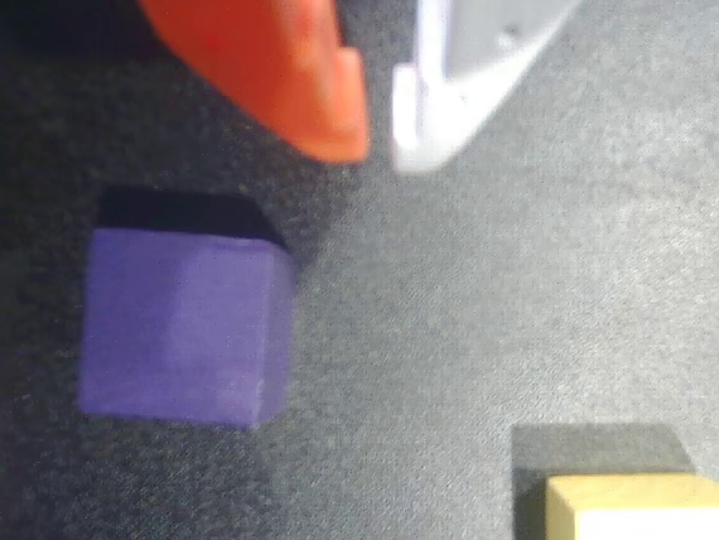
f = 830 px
1. How far is pixel (x=549, y=231) from me, looking through this camera?
10.0 cm
2. Determine the distance from pixel (x=549, y=231) to pixel (x=439, y=307).
1.6 cm
3. How far off is pixel (x=439, y=307) from whoever took this picture?
10.0 cm
4. Work out how far pixel (x=336, y=380) is from the camera's viewpoint.
10.0 cm
5. i need the depth for pixel (x=389, y=283)
10.1 cm
